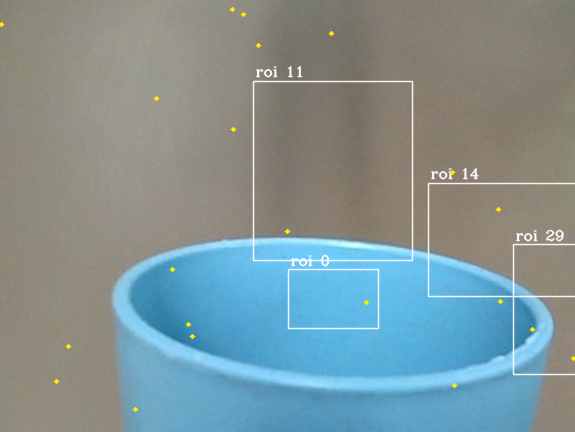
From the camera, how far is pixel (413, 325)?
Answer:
Approximately 141 millimeters
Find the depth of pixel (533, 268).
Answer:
Approximately 720 millimeters
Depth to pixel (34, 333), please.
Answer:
Approximately 604 millimeters
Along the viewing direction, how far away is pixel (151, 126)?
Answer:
Approximately 751 millimeters
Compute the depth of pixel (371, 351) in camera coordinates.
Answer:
Approximately 146 millimeters
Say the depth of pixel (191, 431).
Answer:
Approximately 93 millimeters
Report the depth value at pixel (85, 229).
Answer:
Approximately 669 millimeters
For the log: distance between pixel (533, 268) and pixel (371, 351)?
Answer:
Approximately 628 millimeters
